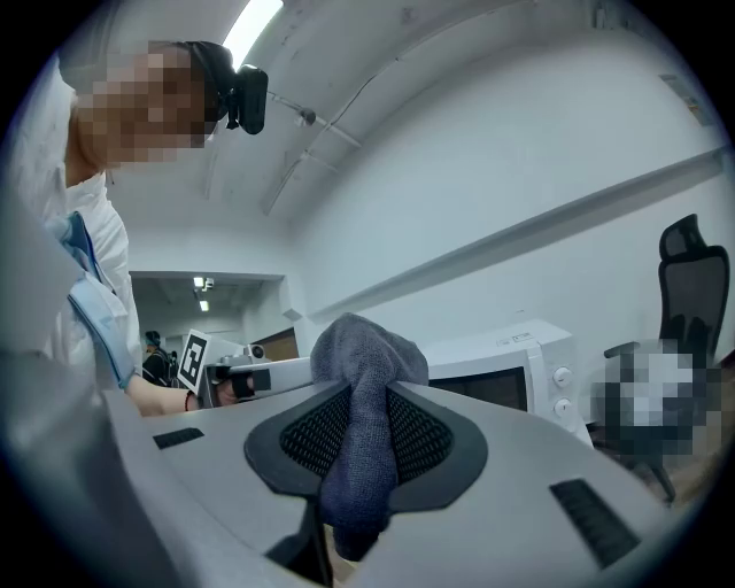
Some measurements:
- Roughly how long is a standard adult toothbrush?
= About 18 to 20 centimetres
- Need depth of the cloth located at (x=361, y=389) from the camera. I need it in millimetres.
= 102
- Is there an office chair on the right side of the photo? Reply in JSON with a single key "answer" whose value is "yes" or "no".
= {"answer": "yes"}
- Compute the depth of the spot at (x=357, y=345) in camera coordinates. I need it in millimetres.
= 117
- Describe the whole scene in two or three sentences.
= A fisheye view from a gripper shows its dark textured jaws pinching a dark blue-grey cloth in a white-walled room. A person in white with a head-mounted device leans in on the left, their face pixelated. Behind the gripper is a white microwave, and a black office chair stands to the right.
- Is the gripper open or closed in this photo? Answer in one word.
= Closed
